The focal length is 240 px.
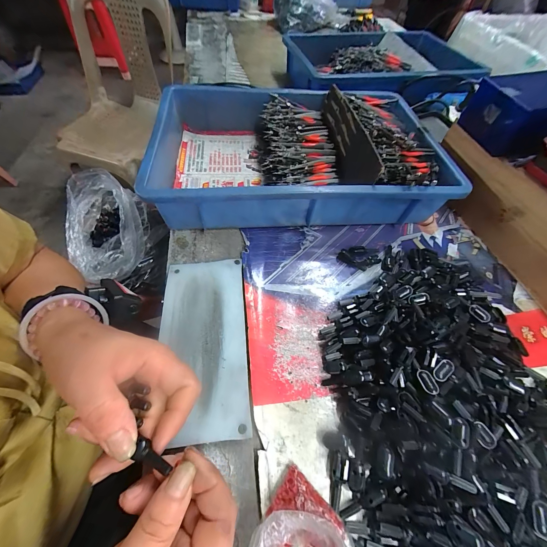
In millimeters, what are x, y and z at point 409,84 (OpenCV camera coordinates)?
(286, -398, 510)

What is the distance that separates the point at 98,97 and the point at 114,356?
4.203 ft

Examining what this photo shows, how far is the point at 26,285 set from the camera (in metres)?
0.25

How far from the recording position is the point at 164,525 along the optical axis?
0.13 meters

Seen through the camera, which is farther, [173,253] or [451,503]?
[173,253]

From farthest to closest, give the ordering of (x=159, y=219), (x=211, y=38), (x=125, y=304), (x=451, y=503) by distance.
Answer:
(x=211, y=38)
(x=159, y=219)
(x=125, y=304)
(x=451, y=503)

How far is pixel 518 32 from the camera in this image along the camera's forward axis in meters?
0.78

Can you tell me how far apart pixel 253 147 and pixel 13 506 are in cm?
55.4

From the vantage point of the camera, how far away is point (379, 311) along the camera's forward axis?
0.28 metres

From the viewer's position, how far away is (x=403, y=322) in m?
0.27

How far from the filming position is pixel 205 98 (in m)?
0.47

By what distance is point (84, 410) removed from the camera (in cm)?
14.6

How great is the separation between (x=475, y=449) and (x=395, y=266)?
0.20 m

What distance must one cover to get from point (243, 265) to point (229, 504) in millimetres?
235

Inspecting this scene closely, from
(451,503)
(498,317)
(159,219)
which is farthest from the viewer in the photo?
(159,219)

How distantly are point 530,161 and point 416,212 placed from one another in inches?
5.35

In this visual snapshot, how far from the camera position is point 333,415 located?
24.2 centimetres

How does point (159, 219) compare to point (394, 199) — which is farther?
point (159, 219)

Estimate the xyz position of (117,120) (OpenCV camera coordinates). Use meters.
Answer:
(-0.666, -0.655, 1.038)

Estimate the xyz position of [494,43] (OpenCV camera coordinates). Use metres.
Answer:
(0.606, -0.630, 0.665)

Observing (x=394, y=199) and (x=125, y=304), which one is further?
(x=394, y=199)

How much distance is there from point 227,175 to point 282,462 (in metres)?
0.41

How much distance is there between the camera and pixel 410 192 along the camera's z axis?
31.4cm
